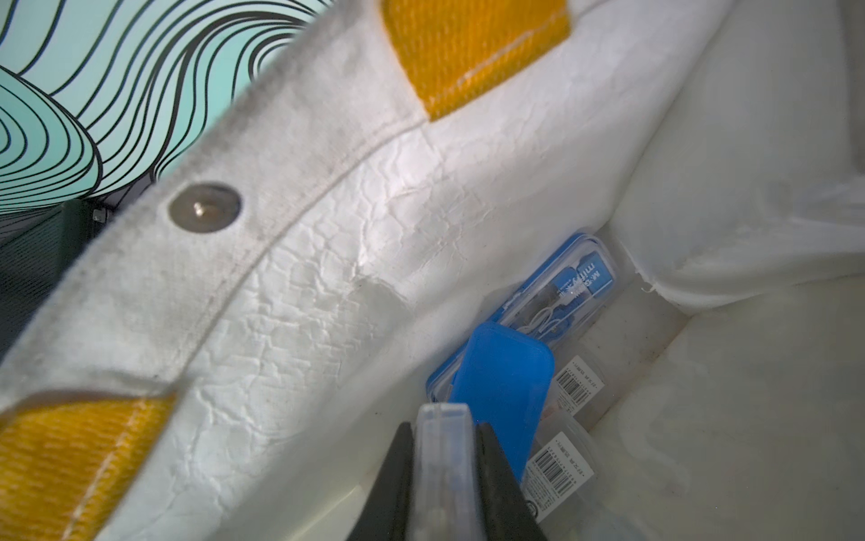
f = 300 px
The gripper's remaining advance to be level with the barcode label at (557, 468) is 4 cm.
For alignment with the barcode label at (557, 468), the direction of travel is right.
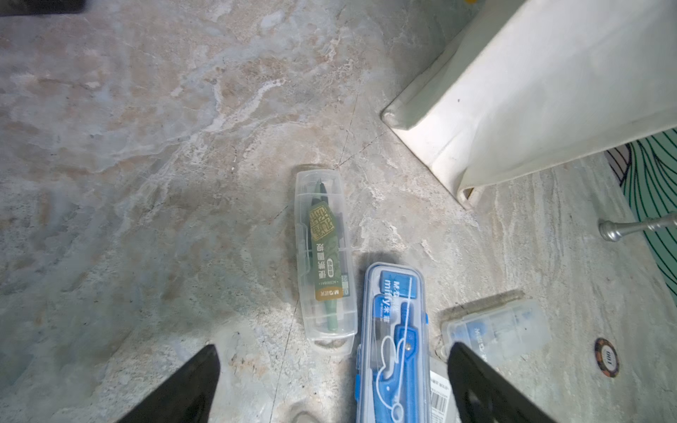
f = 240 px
The gripper's remaining advance to be level with the blue-rimmed case at (393, 365) is 5 cm.
For alignment with the blue-rimmed case at (393, 365), the direction of travel is right.
